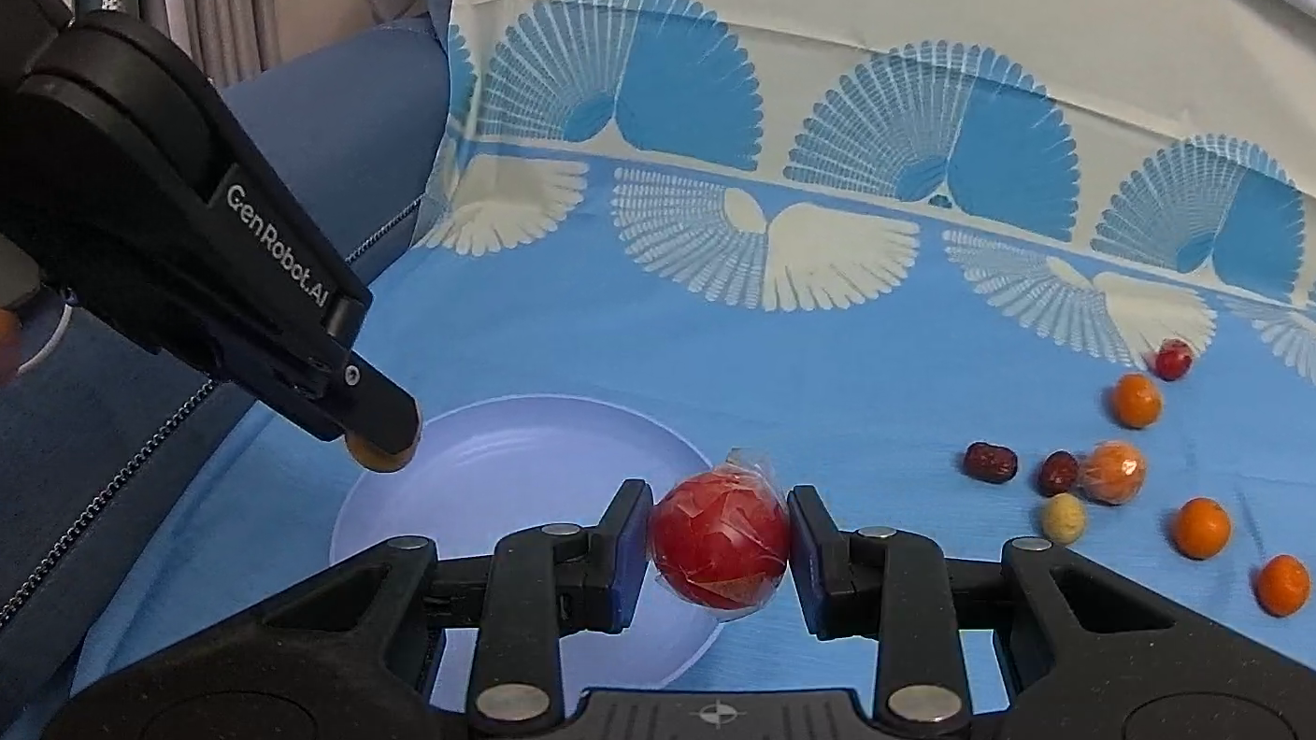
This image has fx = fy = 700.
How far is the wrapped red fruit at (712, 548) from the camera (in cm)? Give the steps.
Physical size ≈ 2.7 cm
Edge pixels: (663, 577), (784, 507)
Size in pixels = √((784 − 663)² + (577 − 507)²) = 140 px
Distance from the camera = focal length × physical size ÷ size in pixels = 700 × 2.7 ÷ 140 = 13.5 cm
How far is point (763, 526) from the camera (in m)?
0.128
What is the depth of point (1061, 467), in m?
0.377
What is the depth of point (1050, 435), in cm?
42.0
